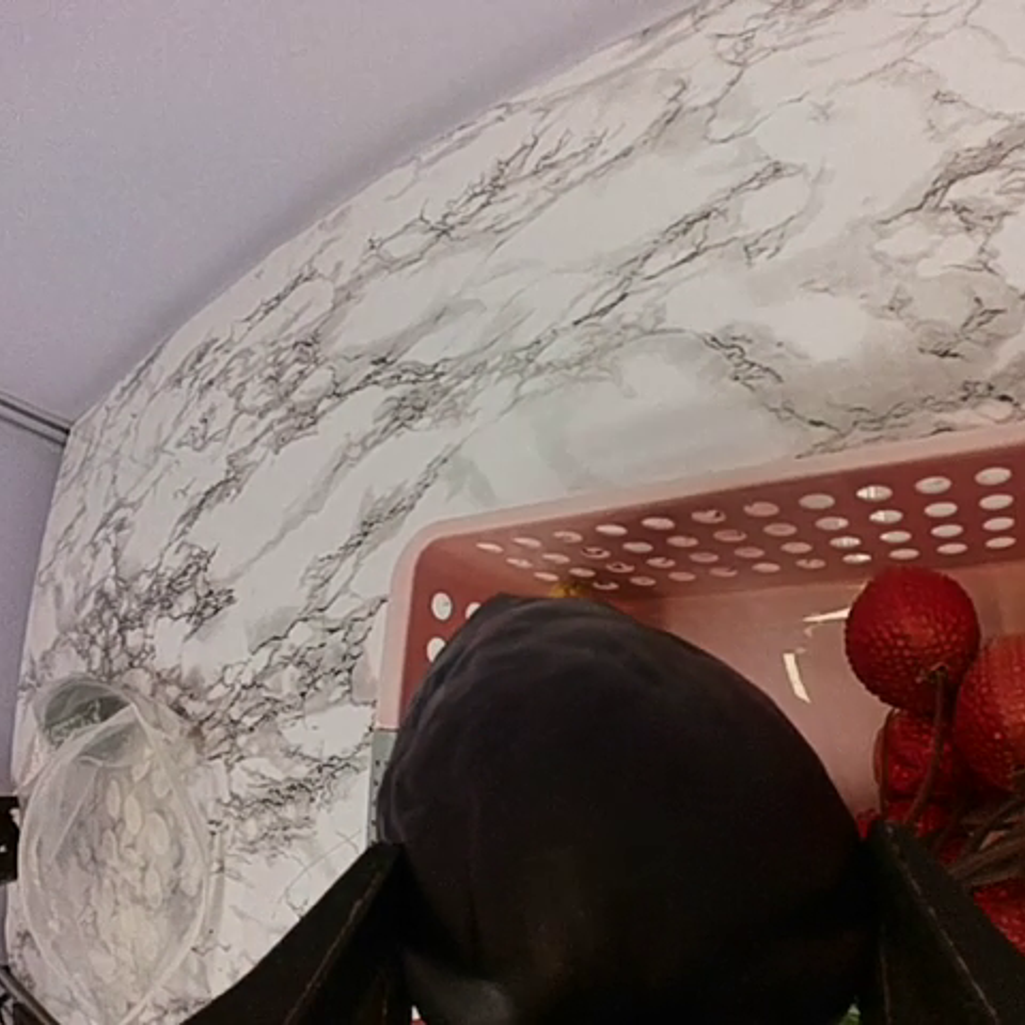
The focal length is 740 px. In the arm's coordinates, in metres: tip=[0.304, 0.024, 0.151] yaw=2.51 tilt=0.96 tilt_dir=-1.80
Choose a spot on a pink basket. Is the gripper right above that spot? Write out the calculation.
Pink basket: pixel (752, 560)
Spot straight below the gripper: (622, 880)
Error right in the picture ≈ -0.016 m, ignoring height (the point only appears right of the landing spot because of the viewpoint)
Error up in the picture ≈ 0.083 m
Picture right, in the arm's axes = (cos(yaw), sin(yaw)) = (cos(2.51), sin(2.51)) = (-0.807, 0.590)
Picture up, in the arm's axes = (-sin(yaw), cos(yaw)) = (-0.590, -0.807)
Move = error right × picture right + error up × picture up = -0.016 × (-0.807, 0.590) + 0.083 × (-0.590, -0.807) = (-0.036, -0.076) m
New position = tip + move = (0.304, 0.024) + (-0.036, -0.076) = (0.268, -0.052) m
Length of the move = √((-0.036)² + (-0.076)²) = 0.084 m
Lined up (within 0.02 m)? 0.084 ≥ 0.02, so no
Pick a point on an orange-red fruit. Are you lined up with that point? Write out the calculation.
Orange-red fruit: pixel (915, 620)
Spot straight below the gripper: (622, 880)
Error right in the picture ≈ 0.034 m
Error up in the picture ≈ 0.051 m
Picture right, in the arm's axes = (cos(yaw), sin(yaw)) = (cos(2.51), sin(2.51)) = (-0.807, 0.590)
Picture up, in the arm's axes = (-sin(yaw), cos(yaw)) = (-0.590, -0.807)
Move = error right × picture right + error up × picture up = 0.034 × (-0.807, 0.590) + 0.051 × (-0.590, -0.807) = (-0.058, -0.021) m
New position = tip + move = (0.304, 0.024) + (-0.058, -0.021) = (0.246, 0.003) m
Length of the move = √((-0.058)² + (-0.021)²) = 0.062 m
Lined up (within 0.02 m)? 0.062 ≥ 0.02, so no
